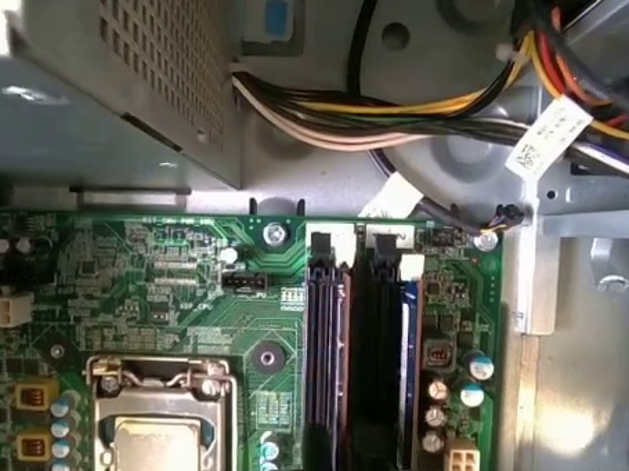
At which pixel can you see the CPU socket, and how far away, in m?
(162, 445), 0.184 m

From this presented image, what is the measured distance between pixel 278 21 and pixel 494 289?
0.396 feet

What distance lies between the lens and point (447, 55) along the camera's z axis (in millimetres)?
199

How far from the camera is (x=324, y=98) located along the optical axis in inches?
7.26

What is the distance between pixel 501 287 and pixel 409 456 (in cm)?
6.7

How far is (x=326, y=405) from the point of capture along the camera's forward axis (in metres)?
0.17

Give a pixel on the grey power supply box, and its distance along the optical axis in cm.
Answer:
(118, 50), 7.0 cm

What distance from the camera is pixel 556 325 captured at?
0.678 feet

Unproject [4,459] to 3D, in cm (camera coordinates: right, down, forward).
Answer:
(-11.2, 8.1, 18.8)

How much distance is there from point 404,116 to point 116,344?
0.13 m

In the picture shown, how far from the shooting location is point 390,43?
19.9 centimetres

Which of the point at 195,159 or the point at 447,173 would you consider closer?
the point at 195,159

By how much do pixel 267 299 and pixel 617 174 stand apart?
4.79 inches

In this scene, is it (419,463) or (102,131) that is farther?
(419,463)

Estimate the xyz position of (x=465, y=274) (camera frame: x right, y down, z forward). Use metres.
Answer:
(0.052, 0.014, 0.191)

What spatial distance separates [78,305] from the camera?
0.19 meters

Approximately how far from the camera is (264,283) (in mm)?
186

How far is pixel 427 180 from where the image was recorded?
0.20 metres

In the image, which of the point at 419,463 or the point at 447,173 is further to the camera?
the point at 447,173
